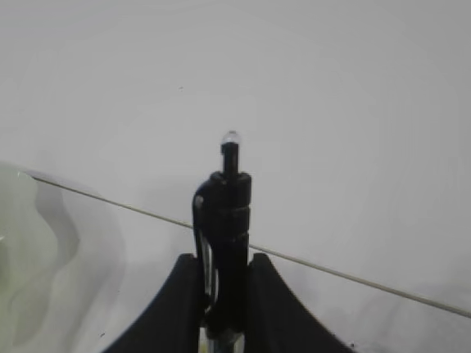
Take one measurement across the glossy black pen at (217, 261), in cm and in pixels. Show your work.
Actual span ≈ 1.3 cm
Edges: (198, 261), (247, 263)
Span in pixels = √((247 - 198)² + (263 - 261)²) = 49 px
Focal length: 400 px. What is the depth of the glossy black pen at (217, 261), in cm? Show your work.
Depth = focal length · actual span / span in pixels = 400 · 1.3 / 49 = 10.6 cm
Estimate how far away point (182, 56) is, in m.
0.52
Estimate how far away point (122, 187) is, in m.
0.39
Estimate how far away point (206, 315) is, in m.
0.11
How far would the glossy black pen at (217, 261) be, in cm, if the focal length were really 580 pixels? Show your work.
Depth = focal length · actual span / span in pixels = 580 · 1.3 / 49 = 15.4 cm
